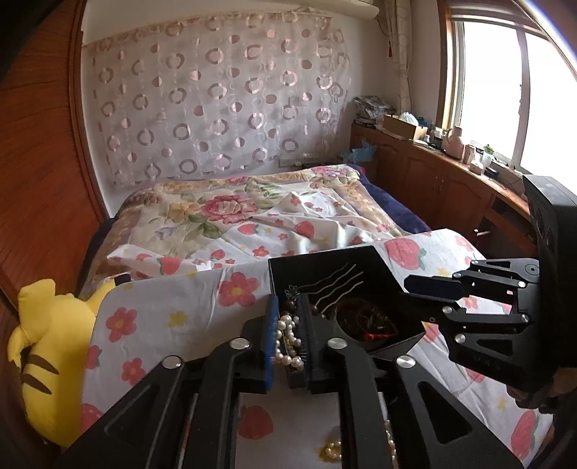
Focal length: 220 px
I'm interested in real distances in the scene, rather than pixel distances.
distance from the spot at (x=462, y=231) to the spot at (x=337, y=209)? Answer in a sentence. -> The spot at (x=462, y=231) and the spot at (x=337, y=209) sit about 903 mm from each other.
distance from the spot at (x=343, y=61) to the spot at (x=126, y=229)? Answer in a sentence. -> The spot at (x=343, y=61) and the spot at (x=126, y=229) sit about 2136 mm from each other.
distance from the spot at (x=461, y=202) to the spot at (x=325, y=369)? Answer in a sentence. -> The spot at (x=461, y=202) and the spot at (x=325, y=369) sit about 1497 mm from each other.
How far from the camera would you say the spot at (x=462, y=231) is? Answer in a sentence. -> The camera is separated from the spot at (x=462, y=231) by 1098 mm.
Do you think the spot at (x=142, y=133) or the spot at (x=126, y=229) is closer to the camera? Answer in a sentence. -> Comparing how far the spot at (x=142, y=133) and the spot at (x=126, y=229) are from the camera, the nearer is the spot at (x=126, y=229).
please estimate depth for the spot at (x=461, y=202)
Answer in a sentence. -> From the lens, the spot at (x=461, y=202) is about 1067 mm away.
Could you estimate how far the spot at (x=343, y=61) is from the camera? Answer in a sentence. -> Seen from the camera, the spot at (x=343, y=61) lies at a depth of 1470 mm.
